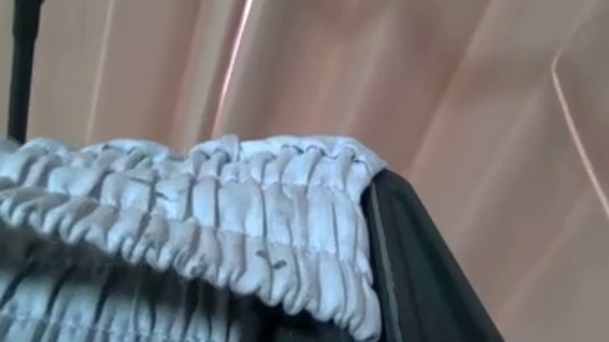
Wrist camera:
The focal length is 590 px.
### Depth reading at the spot at pixel (105, 80), in centimetres? Digits only.
80.2

### What's the distance from my viewpoint to the spot at pixel (408, 132), in centimetres? Digits only.
66.4

### Roughly how far is the spot at pixel (593, 71) from the spot at pixel (244, 96) in the actual scene, in centimetres? Digits only.
39.2

### How far do you reckon the spot at pixel (472, 263) is from the spot at pixel (408, 132), in centimetres? Digits only.
18.7

